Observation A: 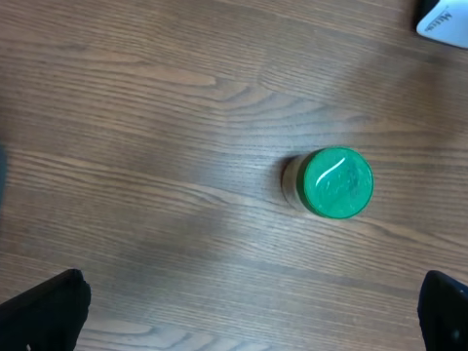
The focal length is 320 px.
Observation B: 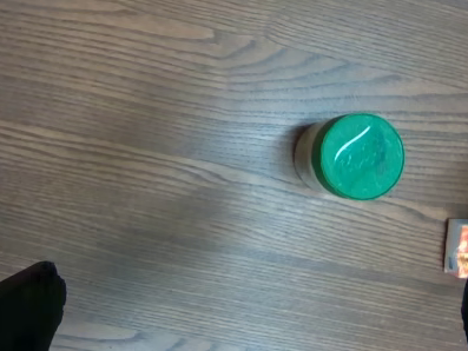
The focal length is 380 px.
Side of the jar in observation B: right.
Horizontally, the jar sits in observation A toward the right.
